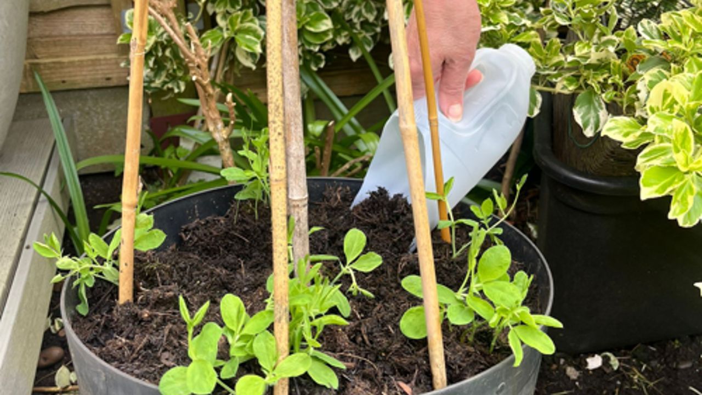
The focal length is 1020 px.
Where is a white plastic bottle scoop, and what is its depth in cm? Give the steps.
Position in the image: (463, 135)
Endpoints: (353, 204), (534, 68)
Apparent size = sqrt((534 - 353)^2 + (204 - 68)^2) = 226 px
True size: about 20.4 cm
Depth = focal length * true size / apparent size = 1020 * 20.4 / 226 = 92.1 cm
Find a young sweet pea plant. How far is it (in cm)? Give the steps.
Position in the image: (484, 288)
Endpoints: (446, 182), (515, 365)
Apparent size = sqrt((515 - 446)^2 + (365 - 182)^2) = 196 px
True size: about 14.3 cm
Depth = focal length * true size / apparent size = 1020 * 14.3 / 196 = 74.4 cm
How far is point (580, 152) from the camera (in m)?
1.118
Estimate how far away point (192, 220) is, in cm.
93.6
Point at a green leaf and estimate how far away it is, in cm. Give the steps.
Position in the image: (67, 163)
Endpoints: (35, 72), (80, 252)
Apparent size = sqrt((80 - 35)^2 + (252 - 72)^2) = 186 px
True size: about 22.6 cm
Depth = focal length * true size / apparent size = 1020 * 22.6 / 186 = 123.9 cm
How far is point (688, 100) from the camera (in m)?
0.832
